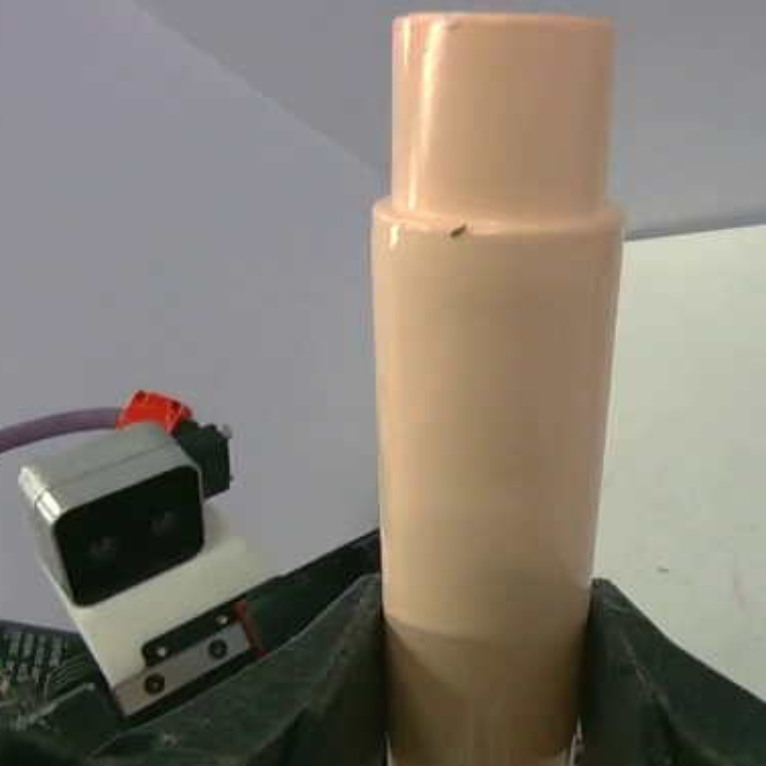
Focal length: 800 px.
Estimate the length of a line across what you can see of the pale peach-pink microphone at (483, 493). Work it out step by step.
True size: about 2.8 cm
Edges: (378, 493), (598, 493)
Size in pixels = 598 - 378 = 220 px
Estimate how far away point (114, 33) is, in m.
0.791
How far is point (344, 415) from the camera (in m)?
0.992
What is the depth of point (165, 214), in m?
0.839
